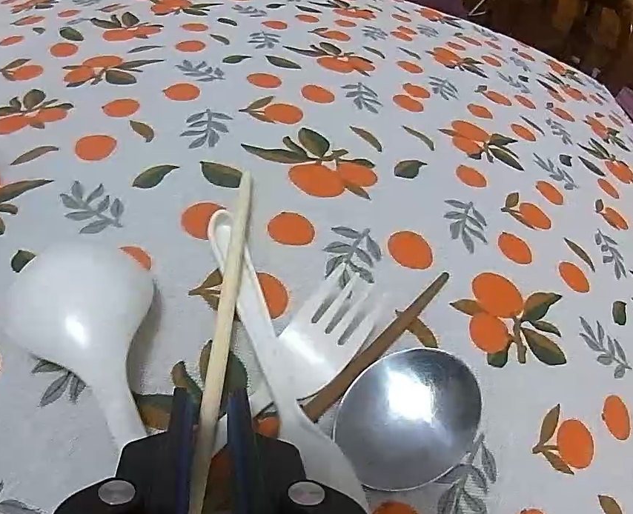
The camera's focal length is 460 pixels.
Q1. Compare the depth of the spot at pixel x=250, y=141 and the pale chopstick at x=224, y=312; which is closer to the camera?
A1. The pale chopstick at x=224, y=312

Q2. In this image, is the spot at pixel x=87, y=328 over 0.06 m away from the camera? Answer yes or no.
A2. Yes

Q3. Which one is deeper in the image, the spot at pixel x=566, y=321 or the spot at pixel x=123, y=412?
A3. The spot at pixel x=566, y=321

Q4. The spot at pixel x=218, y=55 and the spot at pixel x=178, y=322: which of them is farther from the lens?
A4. The spot at pixel x=218, y=55

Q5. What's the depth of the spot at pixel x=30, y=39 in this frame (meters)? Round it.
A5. ~0.29 m

